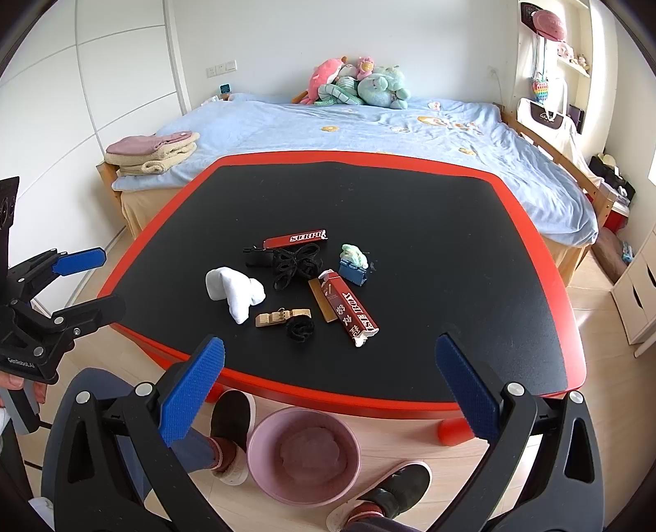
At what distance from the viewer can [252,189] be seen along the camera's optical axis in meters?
0.455

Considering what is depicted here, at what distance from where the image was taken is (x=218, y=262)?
325 millimetres

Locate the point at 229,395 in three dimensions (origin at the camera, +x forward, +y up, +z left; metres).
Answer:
(0.591, -0.353, 0.269)

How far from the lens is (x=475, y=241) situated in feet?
1.071

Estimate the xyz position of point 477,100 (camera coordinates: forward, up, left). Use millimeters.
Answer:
(1154, 1054, -955)

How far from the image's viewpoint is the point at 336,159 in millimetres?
523

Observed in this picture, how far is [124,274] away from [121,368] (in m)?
0.652

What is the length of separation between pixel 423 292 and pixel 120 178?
3.807 ft

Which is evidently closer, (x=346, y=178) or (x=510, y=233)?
(x=510, y=233)

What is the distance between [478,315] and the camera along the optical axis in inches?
9.62

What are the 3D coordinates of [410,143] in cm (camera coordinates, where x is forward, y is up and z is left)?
(75.2, 41.0, -27.8)

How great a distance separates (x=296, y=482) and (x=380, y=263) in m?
0.536

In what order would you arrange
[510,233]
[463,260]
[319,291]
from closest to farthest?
[319,291]
[463,260]
[510,233]

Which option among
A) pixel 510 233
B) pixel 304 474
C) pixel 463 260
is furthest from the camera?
pixel 304 474

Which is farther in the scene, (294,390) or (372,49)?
(372,49)

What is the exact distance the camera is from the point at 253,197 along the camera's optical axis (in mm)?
433

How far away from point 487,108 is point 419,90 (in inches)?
17.36

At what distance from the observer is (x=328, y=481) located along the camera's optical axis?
0.426 metres

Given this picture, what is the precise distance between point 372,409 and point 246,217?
332mm

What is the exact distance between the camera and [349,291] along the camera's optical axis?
0.264 meters

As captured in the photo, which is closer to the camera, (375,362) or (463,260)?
(375,362)

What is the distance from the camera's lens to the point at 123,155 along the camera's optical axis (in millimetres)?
671

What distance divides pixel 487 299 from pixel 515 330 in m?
0.052
